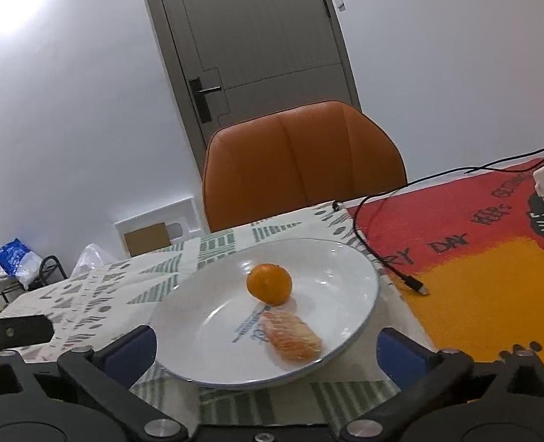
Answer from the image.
Q: How far away does the point at (423, 104) sit from the point where this was shot?
A: Approx. 108.1 centimeters
Q: What's the depth to the point at (455, 83)?
A: Approx. 85.2 centimeters
Q: Compared with the point at (285, 265), is the point at (87, 228) closer to the camera? Reply YES or NO.
A: NO
Q: What's the camera's distance to the point at (212, 369)?
A: Approx. 26.1 centimeters
Q: is the camera less than 70 centimeters away from the point at (70, 35)
Reply YES or NO.
A: NO
Q: How far into the scene is the point at (128, 402), counting from the camera?
A: Approx. 6.0 centimeters
